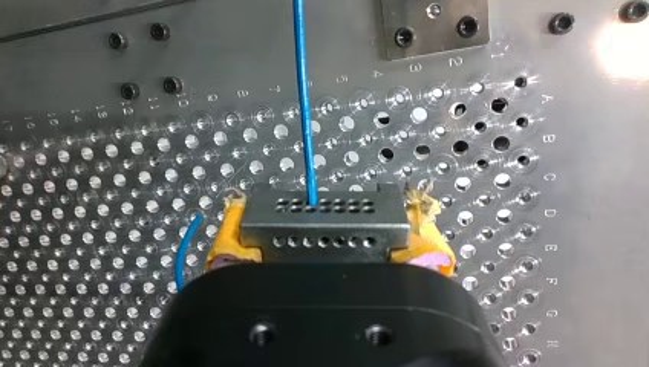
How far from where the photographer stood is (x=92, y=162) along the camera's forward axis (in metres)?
0.312

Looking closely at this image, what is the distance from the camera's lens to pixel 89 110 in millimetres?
301

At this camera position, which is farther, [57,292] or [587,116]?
[57,292]

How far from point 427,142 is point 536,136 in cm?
5.4

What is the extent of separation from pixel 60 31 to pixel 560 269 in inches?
13.03

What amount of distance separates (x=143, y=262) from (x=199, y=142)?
0.349 ft

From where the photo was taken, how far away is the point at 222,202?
29.6 cm

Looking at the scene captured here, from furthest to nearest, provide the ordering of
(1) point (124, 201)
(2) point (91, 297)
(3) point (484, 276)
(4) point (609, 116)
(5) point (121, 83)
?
(2) point (91, 297)
(1) point (124, 201)
(5) point (121, 83)
(3) point (484, 276)
(4) point (609, 116)

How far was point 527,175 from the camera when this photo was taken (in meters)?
0.243

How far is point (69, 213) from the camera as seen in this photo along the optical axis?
0.330 metres

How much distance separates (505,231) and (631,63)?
0.102 metres

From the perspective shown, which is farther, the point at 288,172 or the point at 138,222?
the point at 138,222

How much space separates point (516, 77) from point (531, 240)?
0.089 meters

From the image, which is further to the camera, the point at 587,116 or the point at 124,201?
the point at 124,201

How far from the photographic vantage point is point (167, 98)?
28.4 centimetres

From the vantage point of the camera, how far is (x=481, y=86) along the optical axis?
0.239m

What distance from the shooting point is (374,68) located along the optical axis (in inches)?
9.73

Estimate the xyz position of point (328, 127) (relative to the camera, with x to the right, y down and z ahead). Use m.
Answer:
(0.003, -0.035, 0.263)

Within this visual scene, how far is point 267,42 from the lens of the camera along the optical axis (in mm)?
258

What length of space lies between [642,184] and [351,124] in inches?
5.94

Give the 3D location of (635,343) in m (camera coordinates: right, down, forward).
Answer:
(0.174, 0.086, 0.255)

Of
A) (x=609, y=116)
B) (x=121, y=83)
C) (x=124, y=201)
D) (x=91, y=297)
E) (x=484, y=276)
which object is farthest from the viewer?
(x=91, y=297)

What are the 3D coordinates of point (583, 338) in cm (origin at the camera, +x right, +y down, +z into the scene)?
(14.9, 8.5, 26.2)
